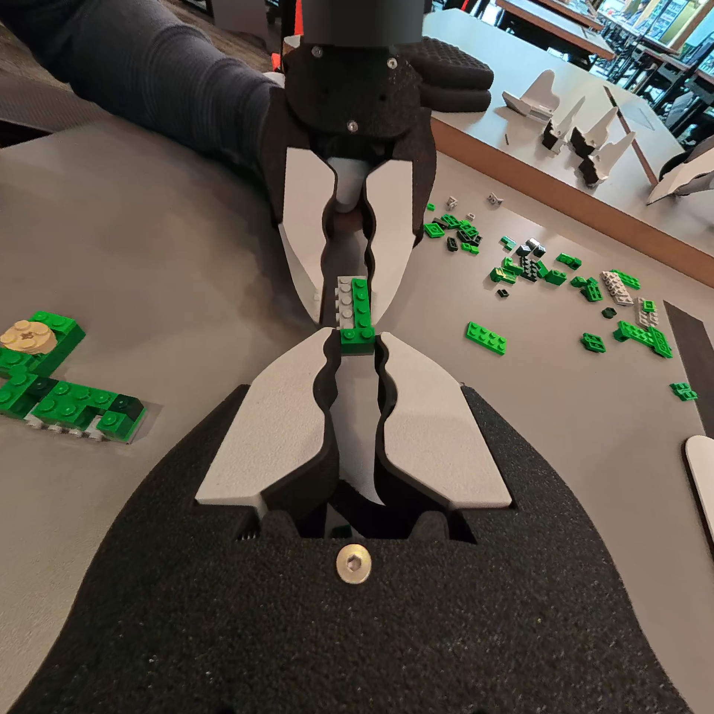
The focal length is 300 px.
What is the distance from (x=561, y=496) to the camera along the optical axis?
6.4cm

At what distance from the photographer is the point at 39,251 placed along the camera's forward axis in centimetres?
17.7

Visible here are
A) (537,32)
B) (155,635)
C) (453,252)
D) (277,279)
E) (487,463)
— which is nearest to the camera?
(155,635)

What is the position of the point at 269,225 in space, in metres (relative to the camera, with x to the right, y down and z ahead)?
(-0.071, -0.106, 0.242)

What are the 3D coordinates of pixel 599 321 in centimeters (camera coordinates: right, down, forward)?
(23.4, -3.4, 28.9)

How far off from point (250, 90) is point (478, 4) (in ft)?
12.444

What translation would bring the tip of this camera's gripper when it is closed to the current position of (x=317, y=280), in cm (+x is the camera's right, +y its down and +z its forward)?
(-2.1, -3.2, 1.7)

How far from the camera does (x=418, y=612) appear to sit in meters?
0.044

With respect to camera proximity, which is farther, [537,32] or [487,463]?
[537,32]

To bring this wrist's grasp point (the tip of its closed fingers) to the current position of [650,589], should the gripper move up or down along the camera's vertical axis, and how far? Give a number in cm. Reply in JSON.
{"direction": "down", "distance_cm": 13.6}

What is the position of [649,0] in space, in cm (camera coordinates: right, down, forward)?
(393.0, -479.0, 402.5)

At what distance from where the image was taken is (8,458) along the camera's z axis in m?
0.123

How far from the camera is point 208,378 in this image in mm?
163

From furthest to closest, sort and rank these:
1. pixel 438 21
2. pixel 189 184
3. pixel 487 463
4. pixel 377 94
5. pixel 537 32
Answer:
pixel 537 32 > pixel 438 21 > pixel 189 184 > pixel 377 94 > pixel 487 463

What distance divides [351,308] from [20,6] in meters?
0.311

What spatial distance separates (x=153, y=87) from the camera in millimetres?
234

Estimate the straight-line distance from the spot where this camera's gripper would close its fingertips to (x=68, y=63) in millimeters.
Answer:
323

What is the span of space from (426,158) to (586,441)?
21.1cm

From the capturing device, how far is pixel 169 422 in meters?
0.146

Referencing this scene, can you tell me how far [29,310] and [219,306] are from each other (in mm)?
92

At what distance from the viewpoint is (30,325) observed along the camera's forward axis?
5.42 inches

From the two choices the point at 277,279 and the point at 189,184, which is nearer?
the point at 277,279

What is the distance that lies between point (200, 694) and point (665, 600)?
240 millimetres

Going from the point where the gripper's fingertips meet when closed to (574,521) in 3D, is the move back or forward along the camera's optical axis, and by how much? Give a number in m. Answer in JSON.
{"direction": "back", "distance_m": 0.084}

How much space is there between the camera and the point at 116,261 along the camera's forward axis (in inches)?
7.38

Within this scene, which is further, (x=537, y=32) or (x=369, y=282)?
(x=537, y=32)

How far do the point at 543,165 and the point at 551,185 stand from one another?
34 millimetres
